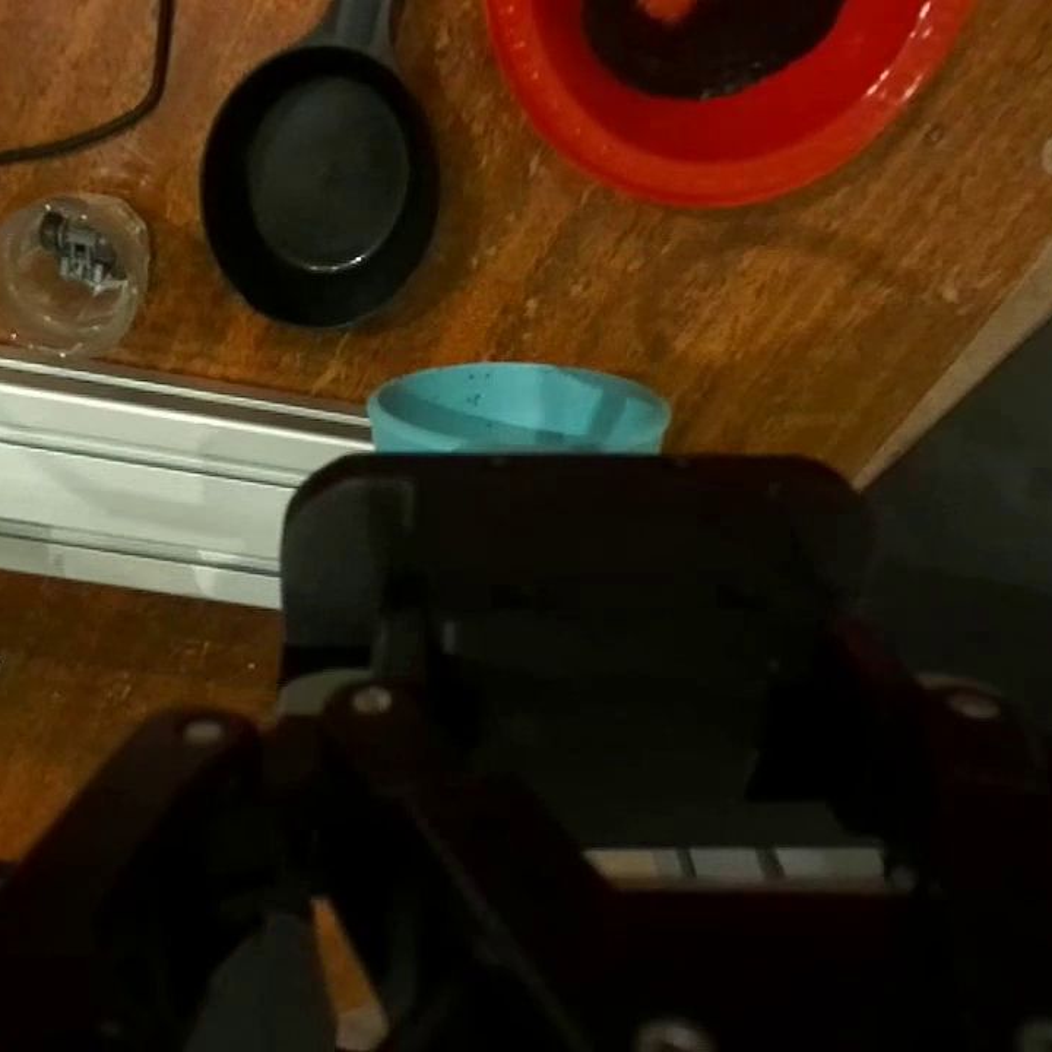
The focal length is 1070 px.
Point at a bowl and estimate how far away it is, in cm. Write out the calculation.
Pixel: (726, 151)
Edges: (519, 103), (908, 103)
Size in the image = 908 − 519 = 389 px
Physical size ≈ 12.5 cm
Depth = focal length × physical size / size in the image = 1070 × 12.5 / 389 = 34.4 cm
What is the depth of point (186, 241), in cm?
40.3
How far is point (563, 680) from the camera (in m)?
0.144
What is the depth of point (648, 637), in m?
0.144
